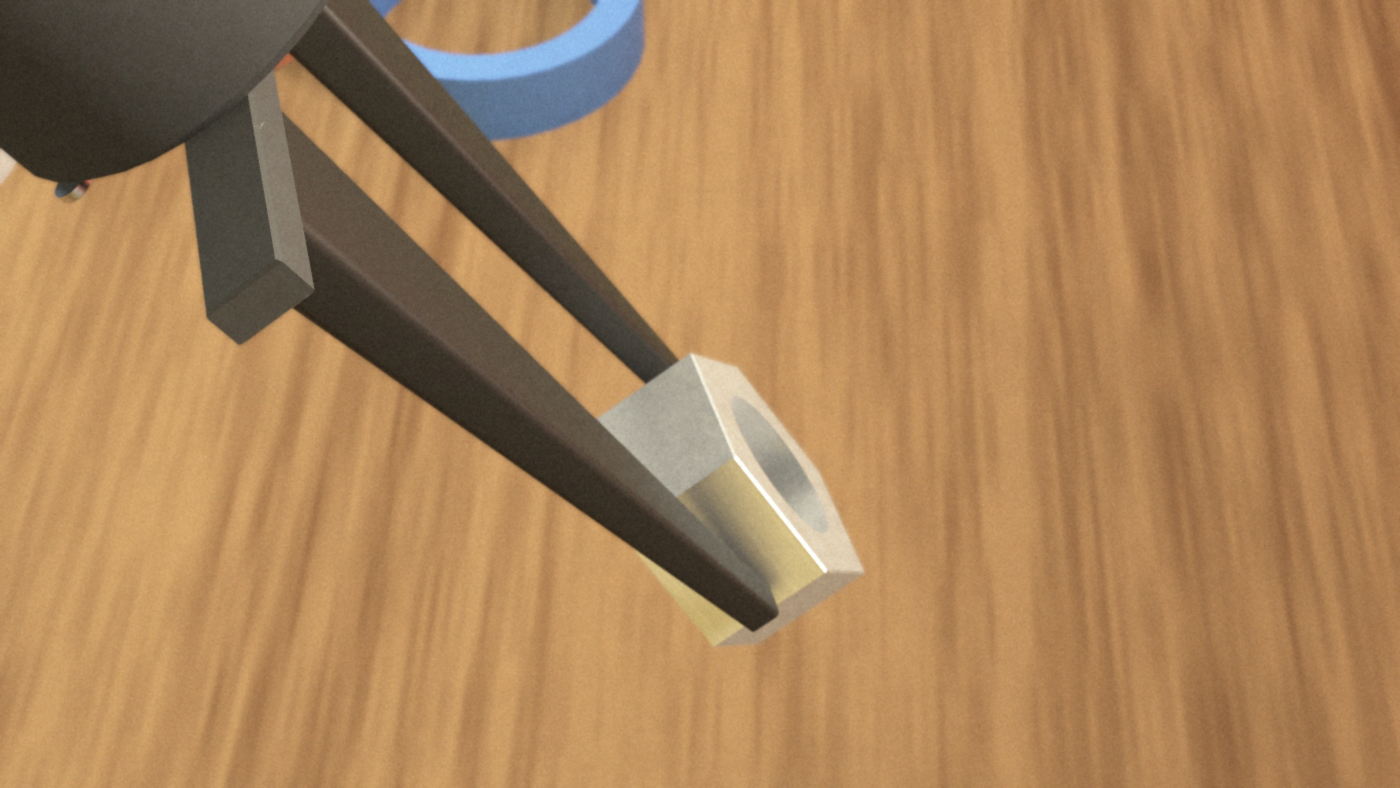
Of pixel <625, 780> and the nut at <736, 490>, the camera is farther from pixel <625, 780>.
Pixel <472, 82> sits 730 millimeters from the camera.
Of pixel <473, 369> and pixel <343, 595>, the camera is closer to pixel <473, 369>.
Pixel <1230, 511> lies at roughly 638 millimeters from the camera.
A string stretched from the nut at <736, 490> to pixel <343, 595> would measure 295 millimeters.
